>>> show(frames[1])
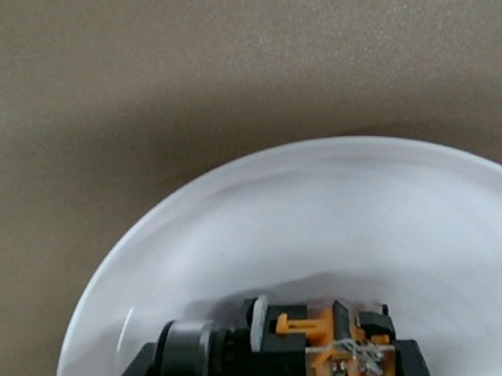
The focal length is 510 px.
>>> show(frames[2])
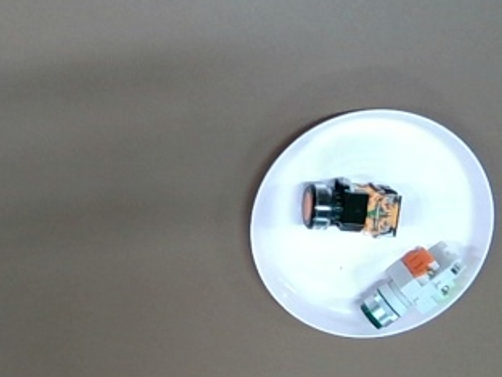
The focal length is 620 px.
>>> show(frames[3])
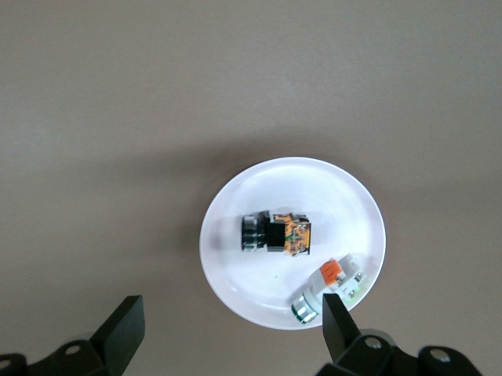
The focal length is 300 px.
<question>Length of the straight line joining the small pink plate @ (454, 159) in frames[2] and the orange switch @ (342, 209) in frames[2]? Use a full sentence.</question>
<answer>The segment joining the small pink plate @ (454, 159) in frames[2] and the orange switch @ (342, 209) in frames[2] has a length of 97 mm.</answer>
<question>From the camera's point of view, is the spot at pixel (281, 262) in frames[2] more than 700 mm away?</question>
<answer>nope</answer>
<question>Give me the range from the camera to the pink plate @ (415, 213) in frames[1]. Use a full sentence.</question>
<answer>The pink plate @ (415, 213) in frames[1] sits 150 mm from the camera.</answer>
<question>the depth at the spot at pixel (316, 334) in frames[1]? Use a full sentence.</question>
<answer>The distance from the camera to the spot at pixel (316, 334) in frames[1] is 141 mm.</answer>
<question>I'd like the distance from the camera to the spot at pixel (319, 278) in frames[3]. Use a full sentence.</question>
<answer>The distance between the lens and the spot at pixel (319, 278) in frames[3] is 311 mm.</answer>
